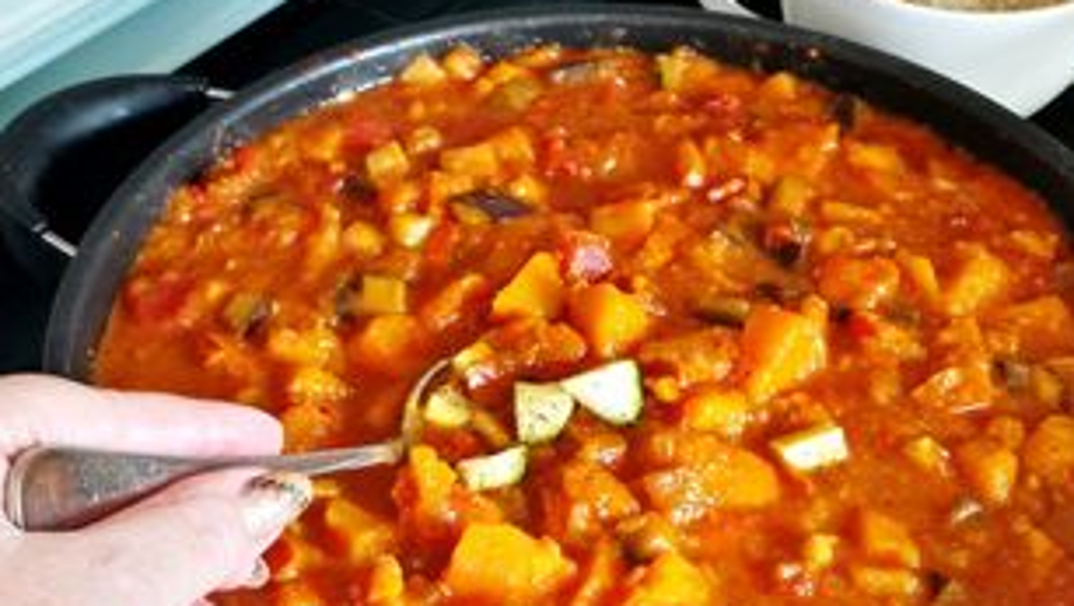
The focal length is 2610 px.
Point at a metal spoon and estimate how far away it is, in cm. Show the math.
Location: (141, 474)
Endpoints: (8, 499), (421, 429)
Size in the image = √((421 - 8)² + (499 - 429)²) = 419 px
Real size ≈ 9.8 cm
Distance = focal length · real size / size in the image = 2610 · 9.8 / 419 = 61.0 cm
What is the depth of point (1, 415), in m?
0.617
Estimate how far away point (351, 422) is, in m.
0.762
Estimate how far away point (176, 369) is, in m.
0.776
